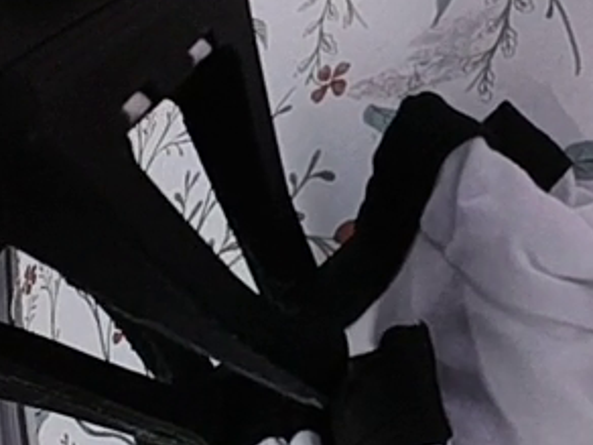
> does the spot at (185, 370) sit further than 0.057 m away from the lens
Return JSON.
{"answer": true}
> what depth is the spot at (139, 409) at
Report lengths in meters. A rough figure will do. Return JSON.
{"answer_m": 0.13}
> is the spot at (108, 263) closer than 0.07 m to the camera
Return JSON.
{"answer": false}
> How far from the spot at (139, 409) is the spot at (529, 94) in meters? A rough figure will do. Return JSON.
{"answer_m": 0.11}
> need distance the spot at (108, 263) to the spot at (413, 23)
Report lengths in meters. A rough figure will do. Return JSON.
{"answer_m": 0.13}
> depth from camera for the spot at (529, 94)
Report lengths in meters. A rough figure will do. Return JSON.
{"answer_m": 0.16}
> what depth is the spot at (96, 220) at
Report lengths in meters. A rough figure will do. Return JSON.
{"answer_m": 0.08}
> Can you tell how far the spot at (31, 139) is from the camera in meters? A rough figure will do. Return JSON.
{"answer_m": 0.07}
